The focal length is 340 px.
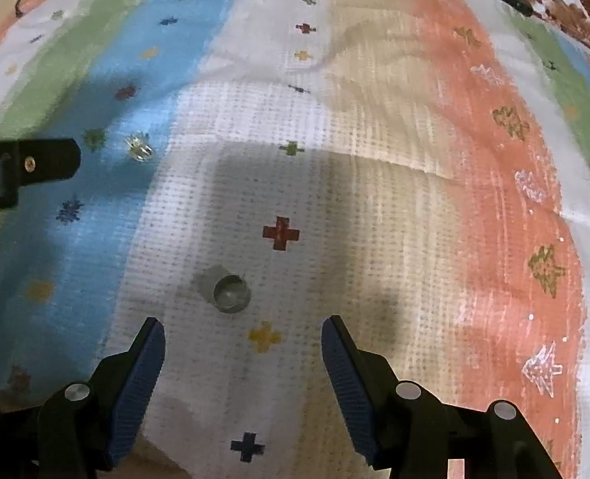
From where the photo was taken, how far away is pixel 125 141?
214 millimetres

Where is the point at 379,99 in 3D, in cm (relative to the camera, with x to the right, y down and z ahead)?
(6.6, -10.5, 24.0)

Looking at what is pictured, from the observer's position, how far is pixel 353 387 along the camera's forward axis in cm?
8.9

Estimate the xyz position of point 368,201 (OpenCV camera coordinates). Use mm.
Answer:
(44, -23, 203)

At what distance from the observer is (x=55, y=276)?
173 millimetres

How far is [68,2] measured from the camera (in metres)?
0.319

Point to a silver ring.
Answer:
(230, 293)

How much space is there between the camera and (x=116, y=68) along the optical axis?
25.4 cm

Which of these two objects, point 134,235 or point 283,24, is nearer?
point 134,235

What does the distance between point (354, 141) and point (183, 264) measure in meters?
0.134

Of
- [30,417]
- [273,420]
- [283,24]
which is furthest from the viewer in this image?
[283,24]

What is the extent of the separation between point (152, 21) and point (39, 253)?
0.878 ft

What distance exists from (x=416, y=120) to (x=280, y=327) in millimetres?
178

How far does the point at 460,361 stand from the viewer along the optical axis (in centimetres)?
16.9

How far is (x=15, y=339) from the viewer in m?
0.153

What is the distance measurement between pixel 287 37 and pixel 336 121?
12.1cm

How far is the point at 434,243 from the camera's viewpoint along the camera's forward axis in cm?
19.6

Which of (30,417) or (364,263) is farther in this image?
(364,263)
